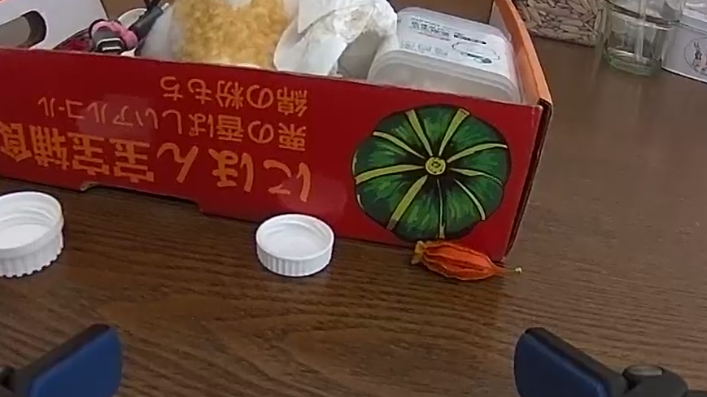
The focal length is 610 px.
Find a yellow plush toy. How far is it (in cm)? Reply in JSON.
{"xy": [230, 13], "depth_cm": 25.1}
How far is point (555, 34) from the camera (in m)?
0.58
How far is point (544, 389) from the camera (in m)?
0.11
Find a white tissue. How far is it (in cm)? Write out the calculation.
Position in the image: (348, 17)
Edge pixels: (292, 23), (396, 29)
Size in pixels = sqrt((396 - 292)**2 + (29 - 23)**2) = 104 px
Physical size ~ 4.4 cm
Distance = focal length * physical size / size in pixels = 610 * 4.4 / 104 = 25.8 cm
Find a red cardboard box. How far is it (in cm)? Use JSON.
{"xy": [389, 163], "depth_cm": 23.0}
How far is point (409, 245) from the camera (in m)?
0.25
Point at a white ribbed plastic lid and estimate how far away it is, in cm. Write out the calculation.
Position in the image: (294, 245)
Edge pixels: (256, 245), (333, 245)
Size in pixels = 333 - 256 = 77 px
Physical size ~ 2.9 cm
Distance = focal length * physical size / size in pixels = 610 * 2.9 / 77 = 23.0 cm
